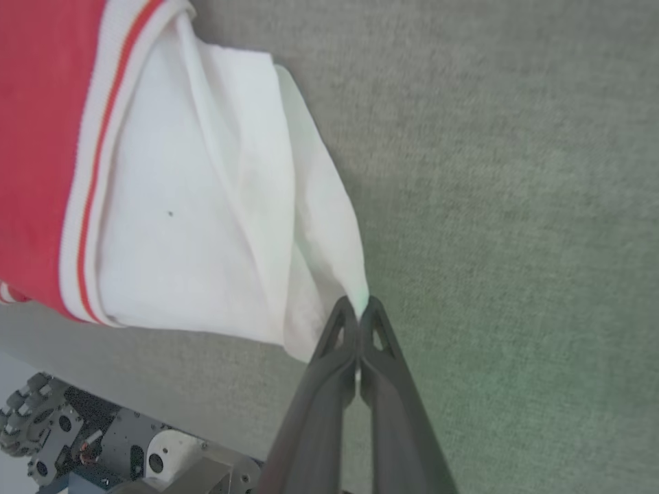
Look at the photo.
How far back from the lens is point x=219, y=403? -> Its depth is about 15.4 cm.
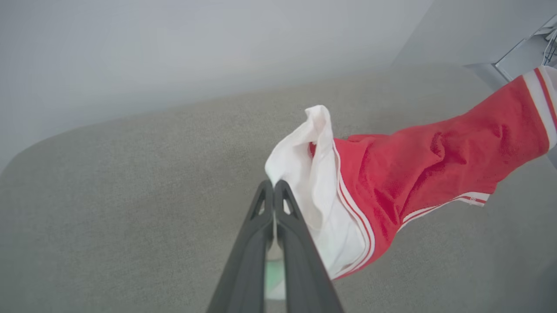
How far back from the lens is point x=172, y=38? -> Its depth is about 37.6 cm.
